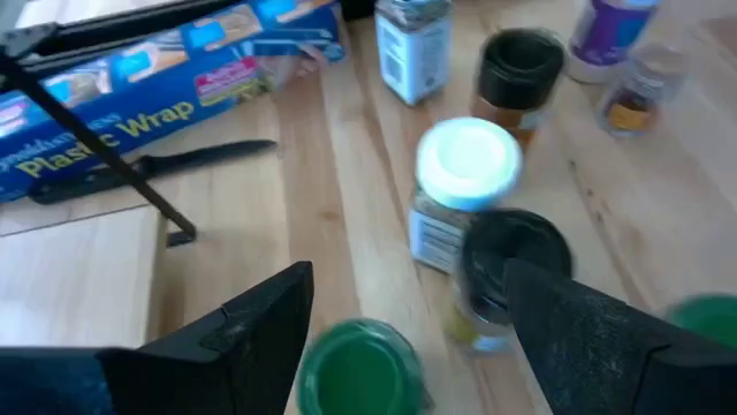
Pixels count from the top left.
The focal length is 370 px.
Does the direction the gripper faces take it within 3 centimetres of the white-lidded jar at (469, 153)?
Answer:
Nope
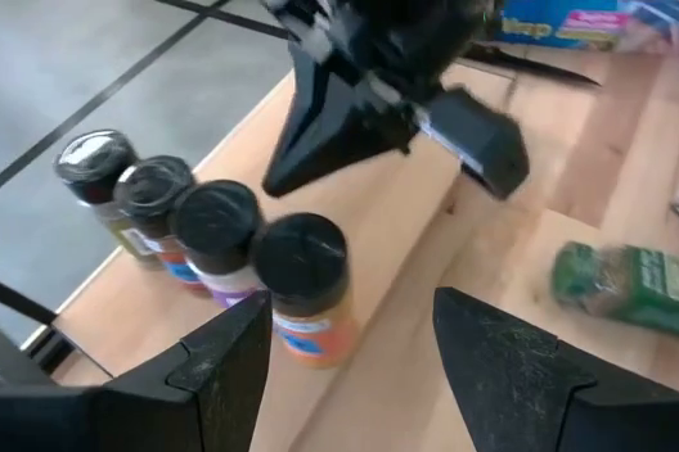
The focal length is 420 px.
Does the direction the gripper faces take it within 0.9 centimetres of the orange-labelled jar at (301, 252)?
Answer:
Nope
